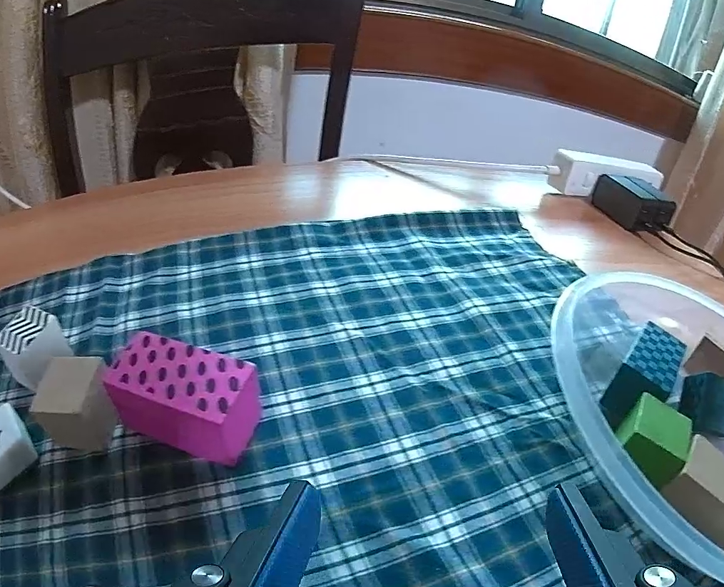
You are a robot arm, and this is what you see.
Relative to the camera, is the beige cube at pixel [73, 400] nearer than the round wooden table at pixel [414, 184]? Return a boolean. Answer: True
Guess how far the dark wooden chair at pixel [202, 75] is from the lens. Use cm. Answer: Approximately 46.7 centimeters
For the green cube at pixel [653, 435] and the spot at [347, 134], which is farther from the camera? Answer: The spot at [347, 134]
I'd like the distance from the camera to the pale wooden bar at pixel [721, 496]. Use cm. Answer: Approximately 12.3 centimeters
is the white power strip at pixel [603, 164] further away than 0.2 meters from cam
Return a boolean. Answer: True
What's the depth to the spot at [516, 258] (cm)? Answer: Approximately 30.2 centimeters
